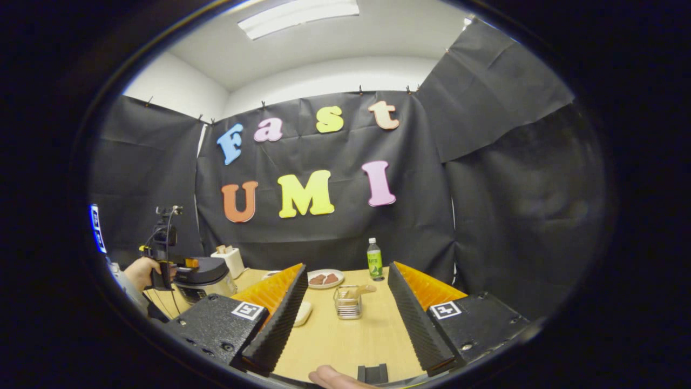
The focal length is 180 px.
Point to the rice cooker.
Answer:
(208, 275)

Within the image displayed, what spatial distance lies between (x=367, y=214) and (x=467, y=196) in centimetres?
61.6

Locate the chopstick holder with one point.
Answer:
(348, 303)

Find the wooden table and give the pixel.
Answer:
[345,346]

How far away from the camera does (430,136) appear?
41.02 inches

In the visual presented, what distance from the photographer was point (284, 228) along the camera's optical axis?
102.6cm

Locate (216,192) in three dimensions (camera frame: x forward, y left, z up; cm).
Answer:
(103.3, 100.1, 5.5)

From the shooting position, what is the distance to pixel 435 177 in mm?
989

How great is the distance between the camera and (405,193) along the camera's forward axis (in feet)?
3.325

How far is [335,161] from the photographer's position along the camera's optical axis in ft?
3.668

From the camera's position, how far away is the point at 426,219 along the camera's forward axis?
0.966m

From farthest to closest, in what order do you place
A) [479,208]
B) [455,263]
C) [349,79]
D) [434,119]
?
[349,79] > [434,119] > [455,263] > [479,208]

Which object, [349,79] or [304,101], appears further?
[349,79]

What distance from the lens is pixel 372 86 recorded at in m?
1.260

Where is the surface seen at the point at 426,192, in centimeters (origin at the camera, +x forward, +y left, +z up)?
(98.6, -49.1, 4.4)

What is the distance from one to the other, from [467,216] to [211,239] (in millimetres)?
1744

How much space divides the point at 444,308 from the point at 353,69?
2.360 metres

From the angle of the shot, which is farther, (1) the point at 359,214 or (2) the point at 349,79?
(2) the point at 349,79

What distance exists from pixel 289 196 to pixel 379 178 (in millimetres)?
587

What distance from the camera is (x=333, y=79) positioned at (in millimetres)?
1504
